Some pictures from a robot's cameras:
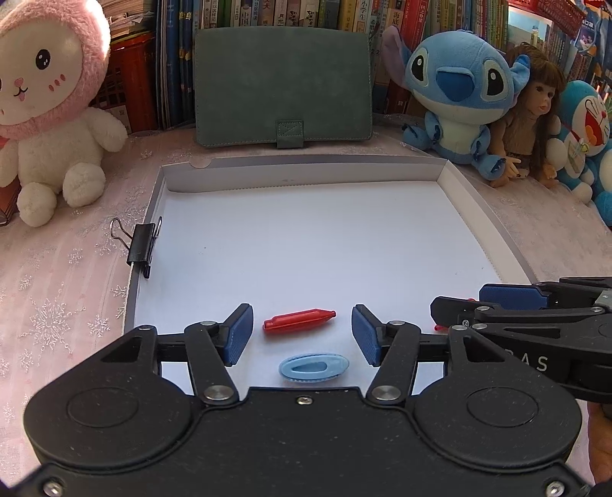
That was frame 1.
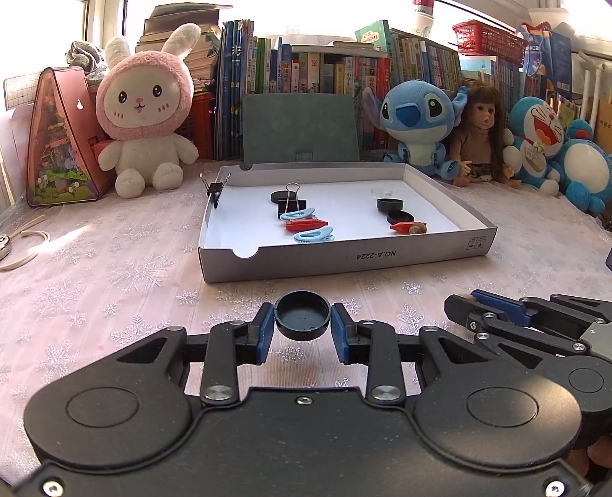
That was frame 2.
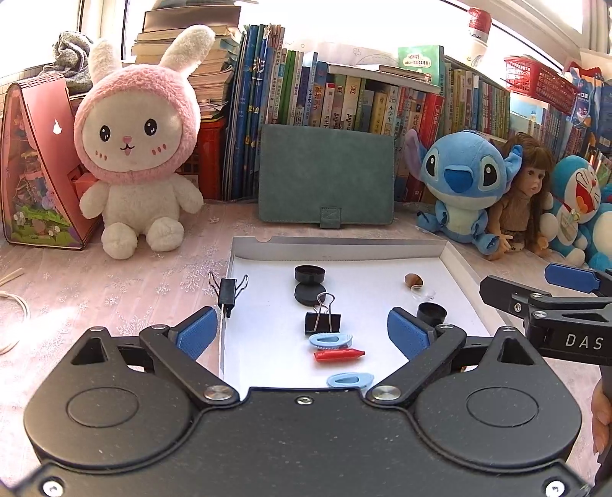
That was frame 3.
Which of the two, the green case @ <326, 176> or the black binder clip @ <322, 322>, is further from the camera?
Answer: the green case
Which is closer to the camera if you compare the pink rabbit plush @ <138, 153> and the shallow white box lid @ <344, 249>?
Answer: the pink rabbit plush
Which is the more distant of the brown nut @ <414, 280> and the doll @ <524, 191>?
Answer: the doll
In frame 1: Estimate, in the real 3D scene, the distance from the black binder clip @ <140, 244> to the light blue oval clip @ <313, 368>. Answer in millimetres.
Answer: 135 millimeters
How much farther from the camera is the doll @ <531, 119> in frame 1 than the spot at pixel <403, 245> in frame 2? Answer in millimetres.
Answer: 69 millimeters
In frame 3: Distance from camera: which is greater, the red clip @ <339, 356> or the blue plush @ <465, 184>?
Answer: the blue plush
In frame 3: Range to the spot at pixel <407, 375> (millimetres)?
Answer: 65 millimeters
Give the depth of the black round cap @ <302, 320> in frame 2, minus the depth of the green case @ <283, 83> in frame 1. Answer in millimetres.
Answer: -135 millimeters
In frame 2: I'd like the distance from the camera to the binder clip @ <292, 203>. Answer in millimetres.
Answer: 339 millimeters
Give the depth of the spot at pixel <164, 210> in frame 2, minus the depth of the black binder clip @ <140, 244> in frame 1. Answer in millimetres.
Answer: 178 millimeters
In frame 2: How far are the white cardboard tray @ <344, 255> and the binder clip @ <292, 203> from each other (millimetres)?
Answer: 123 millimeters
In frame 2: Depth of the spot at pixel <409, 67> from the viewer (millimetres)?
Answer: 557 millimeters
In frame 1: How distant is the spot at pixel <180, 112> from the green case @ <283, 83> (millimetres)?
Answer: 151 millimeters
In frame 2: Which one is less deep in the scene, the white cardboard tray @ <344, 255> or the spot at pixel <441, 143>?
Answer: the white cardboard tray @ <344, 255>
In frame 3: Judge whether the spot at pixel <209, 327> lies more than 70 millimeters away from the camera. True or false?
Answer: true
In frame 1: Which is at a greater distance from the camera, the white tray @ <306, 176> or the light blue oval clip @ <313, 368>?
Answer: the white tray
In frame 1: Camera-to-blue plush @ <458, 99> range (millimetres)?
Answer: 274 millimeters
